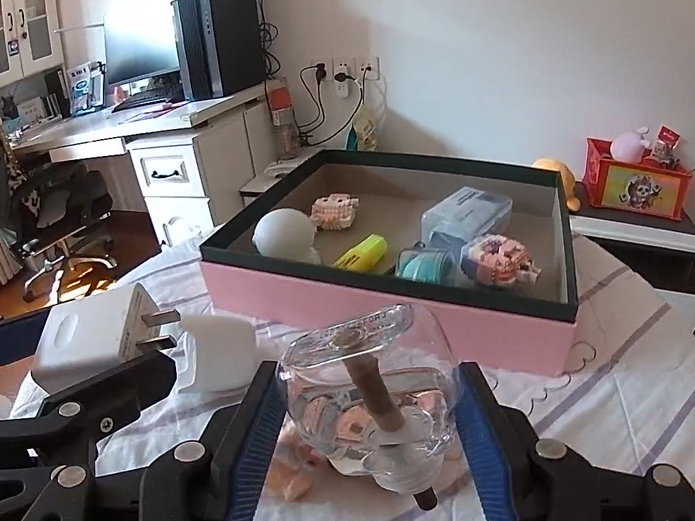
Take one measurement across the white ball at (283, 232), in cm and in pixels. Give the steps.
True size ≈ 4.7 cm
Opposite edges: (255, 227), (313, 239)
Size in pixels = sqrt((313 - 255)^2 + (239 - 227)^2) = 59 px
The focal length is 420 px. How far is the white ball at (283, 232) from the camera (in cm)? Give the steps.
Distance from the camera = focal length * true size / size in pixels = 420 * 4.7 / 59 = 33.5 cm
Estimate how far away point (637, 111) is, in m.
1.094
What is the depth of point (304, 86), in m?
1.411
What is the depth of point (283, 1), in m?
1.263
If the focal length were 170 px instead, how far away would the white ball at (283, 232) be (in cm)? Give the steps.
Distance from the camera = focal length * true size / size in pixels = 170 * 4.7 / 59 = 13.5 cm
